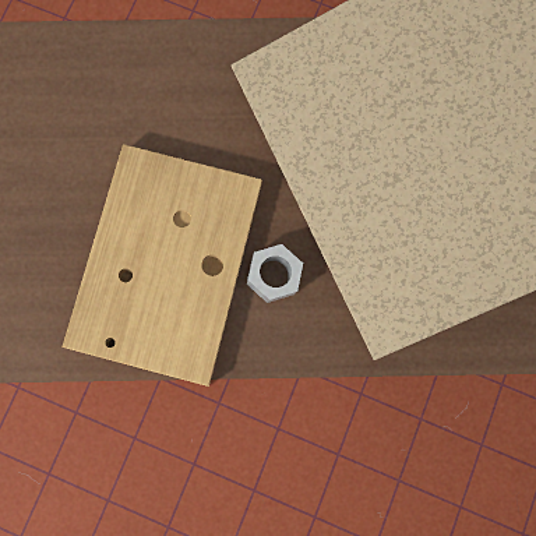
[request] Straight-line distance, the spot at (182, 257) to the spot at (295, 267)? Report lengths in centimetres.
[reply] 5.8
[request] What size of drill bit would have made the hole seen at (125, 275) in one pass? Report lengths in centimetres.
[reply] 0.7
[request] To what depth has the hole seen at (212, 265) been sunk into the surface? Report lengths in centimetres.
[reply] 0.7
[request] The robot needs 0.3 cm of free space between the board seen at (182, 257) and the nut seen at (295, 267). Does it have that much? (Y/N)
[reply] Y.
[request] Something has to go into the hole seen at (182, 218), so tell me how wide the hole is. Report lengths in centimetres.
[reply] 0.9
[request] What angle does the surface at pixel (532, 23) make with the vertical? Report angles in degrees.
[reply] 75
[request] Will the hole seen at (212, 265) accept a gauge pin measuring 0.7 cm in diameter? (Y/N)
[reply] Y.
